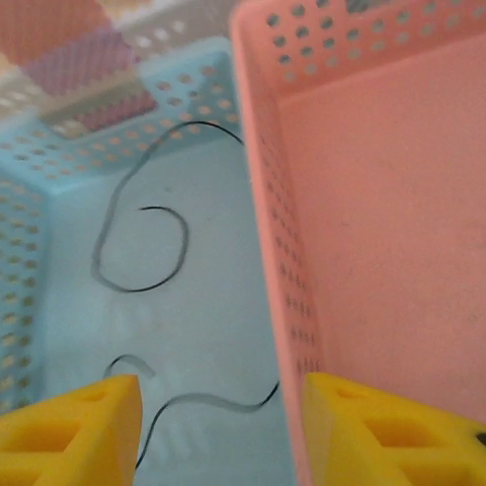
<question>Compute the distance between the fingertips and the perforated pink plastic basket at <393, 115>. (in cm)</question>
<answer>24</answer>
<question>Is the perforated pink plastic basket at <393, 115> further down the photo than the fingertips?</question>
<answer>no</answer>
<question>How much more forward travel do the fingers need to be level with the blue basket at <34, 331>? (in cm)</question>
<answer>17</answer>
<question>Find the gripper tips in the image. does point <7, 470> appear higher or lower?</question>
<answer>lower</answer>
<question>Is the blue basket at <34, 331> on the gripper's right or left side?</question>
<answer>left</answer>
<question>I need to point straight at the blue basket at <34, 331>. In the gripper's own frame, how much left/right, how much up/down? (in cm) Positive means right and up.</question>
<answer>[-14, -12]</answer>
